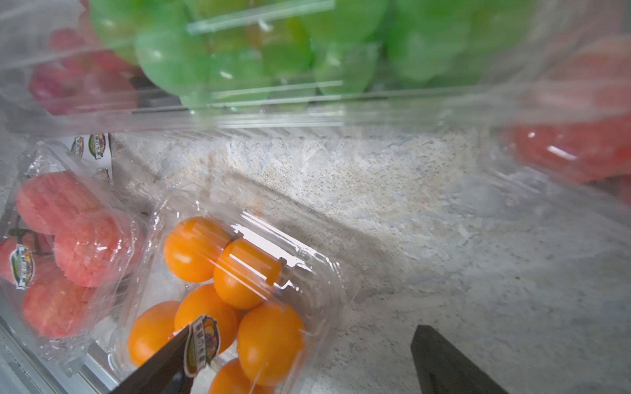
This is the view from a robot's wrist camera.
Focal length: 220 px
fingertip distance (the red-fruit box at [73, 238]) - 6 in
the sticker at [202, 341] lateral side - Left
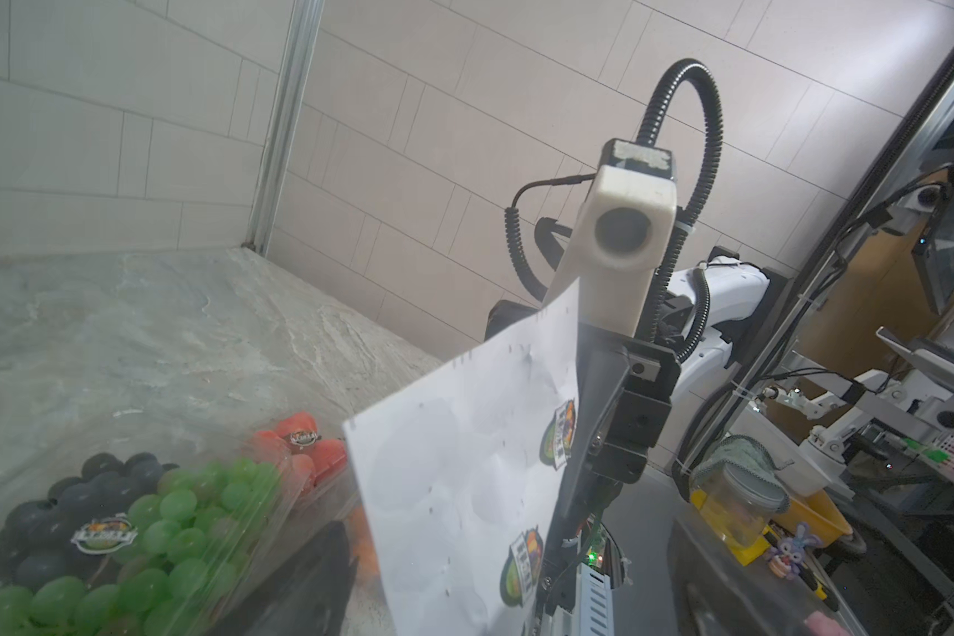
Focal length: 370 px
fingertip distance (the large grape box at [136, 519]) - 11 in
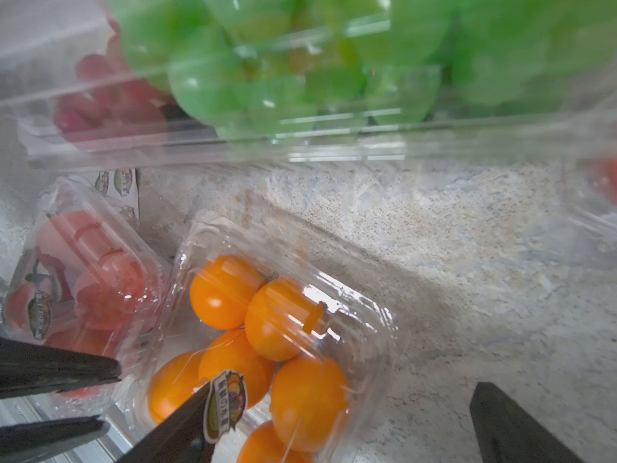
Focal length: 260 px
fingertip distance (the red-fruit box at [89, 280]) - 6 in
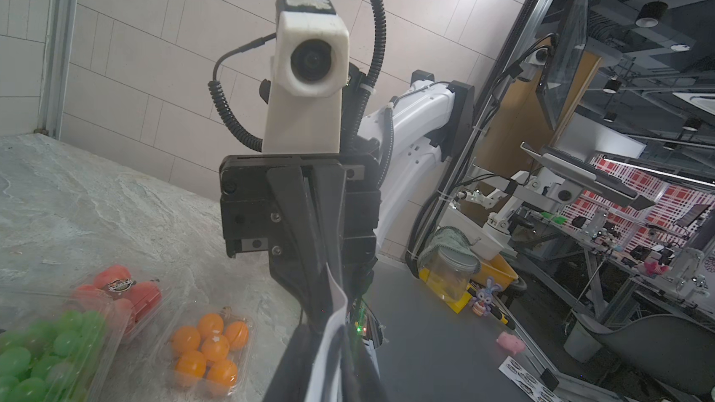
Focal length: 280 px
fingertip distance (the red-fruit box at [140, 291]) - 14 in
